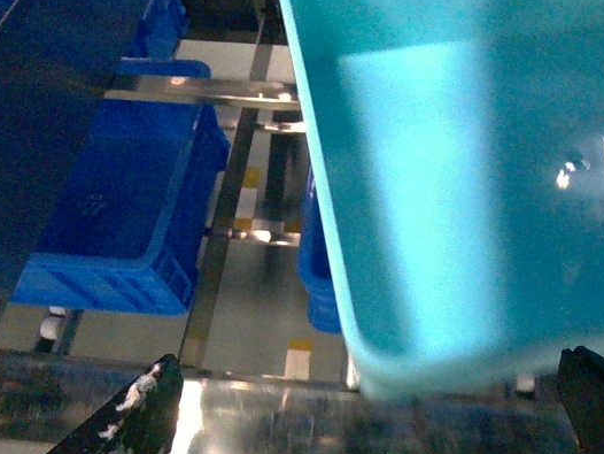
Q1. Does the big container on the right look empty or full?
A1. The big container on the right looks empty.

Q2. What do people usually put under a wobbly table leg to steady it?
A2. A folded piece of paper or cardboard.

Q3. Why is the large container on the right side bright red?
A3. It isn't red; it's light teal.

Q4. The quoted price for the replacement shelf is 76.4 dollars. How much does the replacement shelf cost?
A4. The replacement shelf costs 76.4 dollars.

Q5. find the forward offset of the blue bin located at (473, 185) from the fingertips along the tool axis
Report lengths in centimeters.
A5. 16.7

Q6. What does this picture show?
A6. It shows a close, blurry view of a teal plastic container in front of metal rails, with darker blue bins behind it and black gripper tips at the bottom corners.

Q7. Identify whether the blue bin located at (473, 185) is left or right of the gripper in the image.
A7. right

